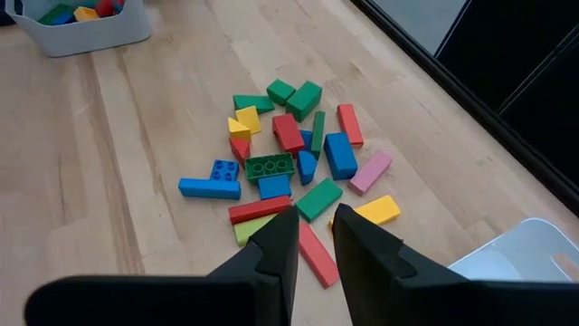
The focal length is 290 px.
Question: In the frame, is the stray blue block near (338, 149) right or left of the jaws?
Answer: right

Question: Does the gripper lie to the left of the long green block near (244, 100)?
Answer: No

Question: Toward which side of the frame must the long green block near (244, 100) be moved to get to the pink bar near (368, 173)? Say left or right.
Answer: right

